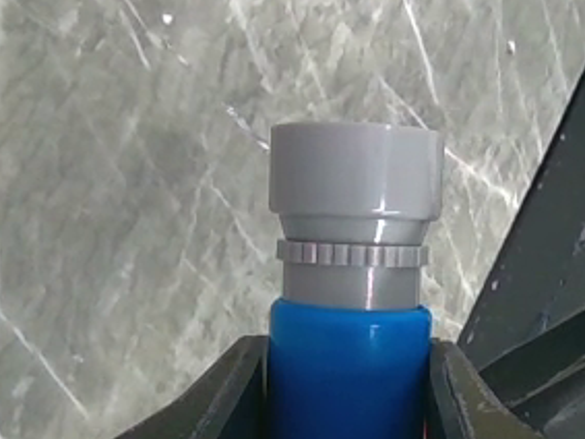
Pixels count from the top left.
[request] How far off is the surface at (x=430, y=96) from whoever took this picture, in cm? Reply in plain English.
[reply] The surface at (x=430, y=96) appears at a camera distance of 45.4cm.
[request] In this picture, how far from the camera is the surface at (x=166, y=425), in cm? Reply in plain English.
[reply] From the lens, the surface at (x=166, y=425) is about 9.9cm away.
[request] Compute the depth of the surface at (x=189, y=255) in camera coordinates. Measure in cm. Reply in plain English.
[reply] The surface at (x=189, y=255) has a depth from the camera of 35.7cm.
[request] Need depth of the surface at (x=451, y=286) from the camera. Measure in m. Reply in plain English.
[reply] From the viewpoint of this photo, the surface at (x=451, y=286) is 0.475m away.
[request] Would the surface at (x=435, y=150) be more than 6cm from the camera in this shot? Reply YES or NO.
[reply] YES.
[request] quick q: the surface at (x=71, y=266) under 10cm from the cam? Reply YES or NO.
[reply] NO.
